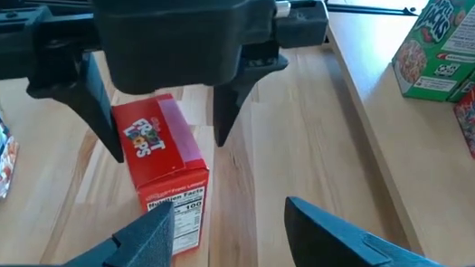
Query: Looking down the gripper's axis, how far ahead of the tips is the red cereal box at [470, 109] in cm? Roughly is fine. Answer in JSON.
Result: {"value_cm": 19}
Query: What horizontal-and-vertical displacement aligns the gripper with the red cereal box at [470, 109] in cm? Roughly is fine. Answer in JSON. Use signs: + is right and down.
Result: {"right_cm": 25, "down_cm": 0}
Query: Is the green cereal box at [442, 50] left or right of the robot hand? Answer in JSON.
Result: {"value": "right"}
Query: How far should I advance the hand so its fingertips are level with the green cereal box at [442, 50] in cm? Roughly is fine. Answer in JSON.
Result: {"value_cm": 20}
